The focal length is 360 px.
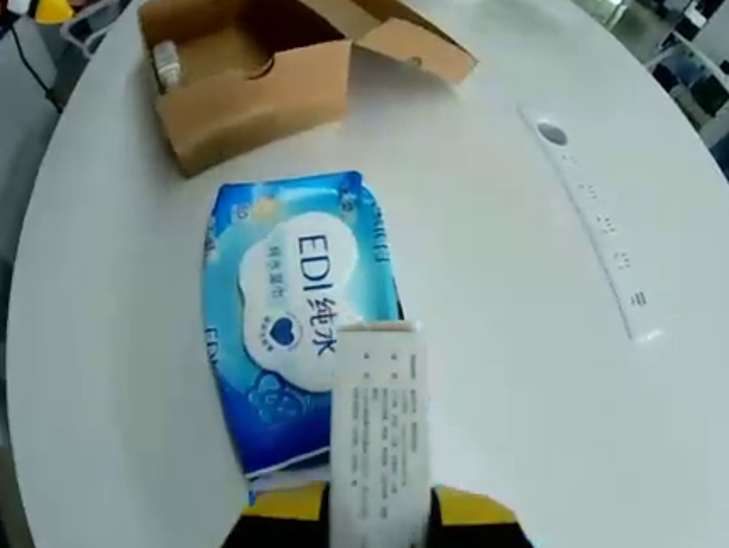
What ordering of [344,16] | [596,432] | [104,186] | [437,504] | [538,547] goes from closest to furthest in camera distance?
[437,504] → [538,547] → [596,432] → [104,186] → [344,16]

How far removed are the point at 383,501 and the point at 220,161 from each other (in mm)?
287

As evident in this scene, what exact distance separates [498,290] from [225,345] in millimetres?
197

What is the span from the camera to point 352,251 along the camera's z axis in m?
0.22

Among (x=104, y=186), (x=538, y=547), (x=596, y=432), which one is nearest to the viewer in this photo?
(x=538, y=547)

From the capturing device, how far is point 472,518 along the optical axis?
0.07 m

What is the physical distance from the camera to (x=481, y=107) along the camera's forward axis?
13.96 inches

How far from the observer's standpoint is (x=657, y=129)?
1.467 feet

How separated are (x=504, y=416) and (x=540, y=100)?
1.285 feet

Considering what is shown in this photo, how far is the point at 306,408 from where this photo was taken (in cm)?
18.1

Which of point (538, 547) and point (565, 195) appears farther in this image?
point (565, 195)

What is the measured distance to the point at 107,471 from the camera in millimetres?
170

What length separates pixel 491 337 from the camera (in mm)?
243

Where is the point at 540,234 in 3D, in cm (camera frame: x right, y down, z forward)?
(15.5, -3.9, 28.9)

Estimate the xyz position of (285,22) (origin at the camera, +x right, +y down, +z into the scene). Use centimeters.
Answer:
(-9.0, -28.6, 32.1)

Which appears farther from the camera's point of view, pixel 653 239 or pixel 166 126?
pixel 653 239

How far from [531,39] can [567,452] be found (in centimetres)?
63.3

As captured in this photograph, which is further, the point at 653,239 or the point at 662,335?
the point at 653,239

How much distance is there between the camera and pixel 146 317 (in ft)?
0.72

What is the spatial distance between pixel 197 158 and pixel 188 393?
18.3 cm

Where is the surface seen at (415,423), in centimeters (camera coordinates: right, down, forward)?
(1.3, 3.9, 8.8)

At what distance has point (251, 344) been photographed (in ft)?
0.63

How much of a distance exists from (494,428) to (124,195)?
14.01 inches
